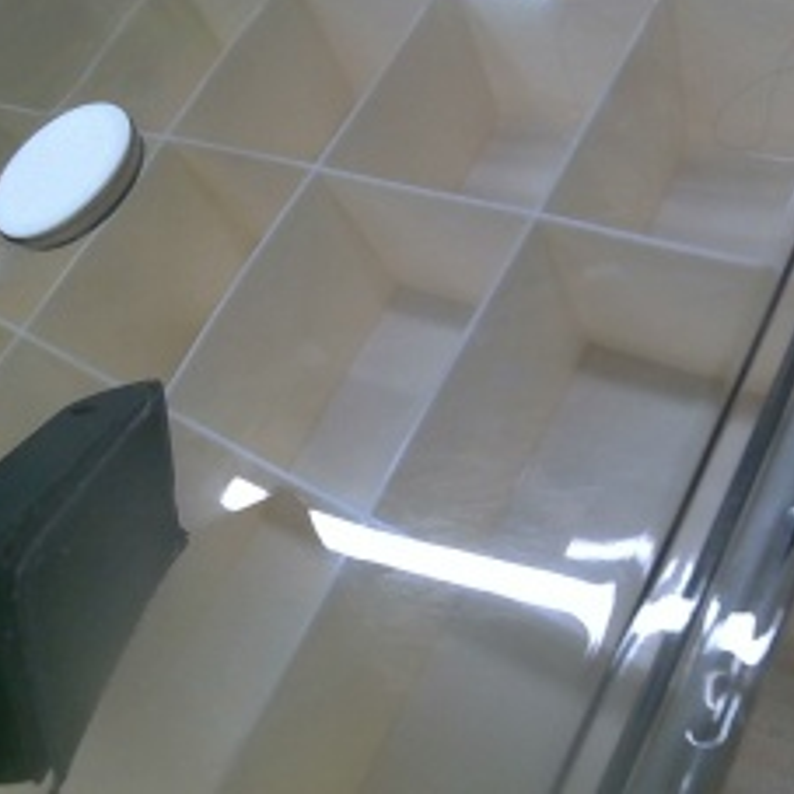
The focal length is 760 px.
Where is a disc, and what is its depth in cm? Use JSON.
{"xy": [61, 173], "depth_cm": 15.0}
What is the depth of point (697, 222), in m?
0.180
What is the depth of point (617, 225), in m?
0.170
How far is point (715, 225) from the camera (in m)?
0.178
